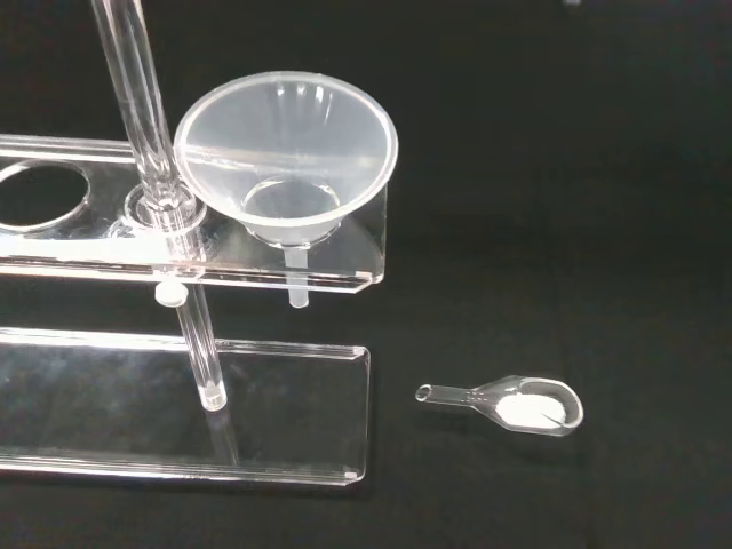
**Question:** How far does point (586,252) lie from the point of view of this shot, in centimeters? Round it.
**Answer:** 56cm

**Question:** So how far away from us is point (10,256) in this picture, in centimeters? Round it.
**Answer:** 29cm

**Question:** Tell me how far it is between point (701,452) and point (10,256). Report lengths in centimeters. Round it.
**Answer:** 41cm

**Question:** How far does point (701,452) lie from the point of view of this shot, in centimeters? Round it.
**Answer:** 45cm

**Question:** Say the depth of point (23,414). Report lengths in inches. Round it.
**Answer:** 17in

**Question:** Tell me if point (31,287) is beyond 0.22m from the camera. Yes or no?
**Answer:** yes

